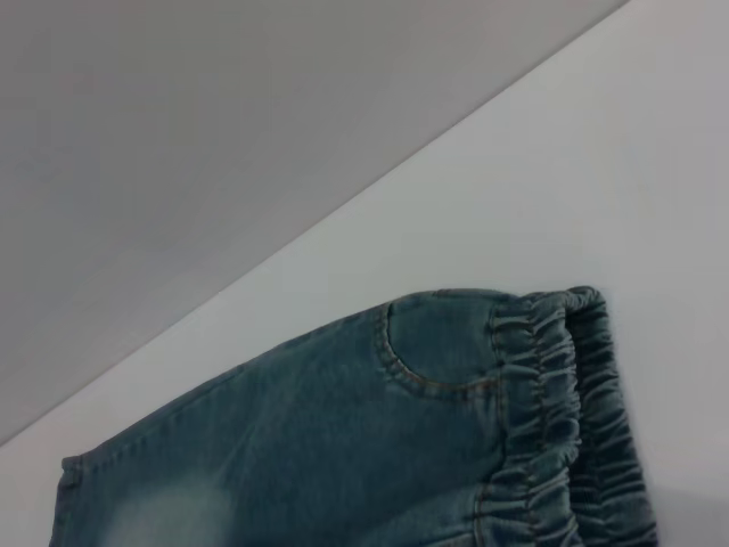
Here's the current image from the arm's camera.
Query: I want to know how far pixel (232, 248) is from the camera.
Result: 54.6 cm.
Query: quick q: the waistband at (558, 422) under 50 cm from the cam? Answer yes or no.
Result: Yes.
Query: Checking: how far is pixel (326, 212) from my camera right now?
Result: 52.4 cm.
